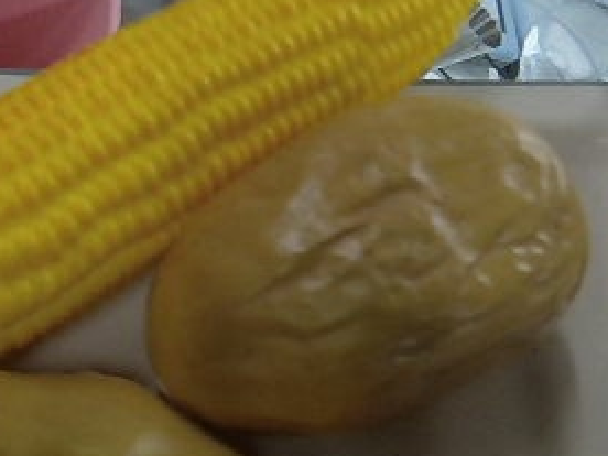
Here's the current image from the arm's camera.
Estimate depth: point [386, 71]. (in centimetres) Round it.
Depth: 20 centimetres.
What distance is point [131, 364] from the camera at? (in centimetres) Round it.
Its depth is about 18 centimetres.
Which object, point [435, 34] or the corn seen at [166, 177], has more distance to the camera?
Point [435, 34] is further away.
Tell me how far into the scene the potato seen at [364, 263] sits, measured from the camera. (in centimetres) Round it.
That's 17 centimetres.
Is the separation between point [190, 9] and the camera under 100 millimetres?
Nope
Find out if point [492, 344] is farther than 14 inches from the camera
Nope
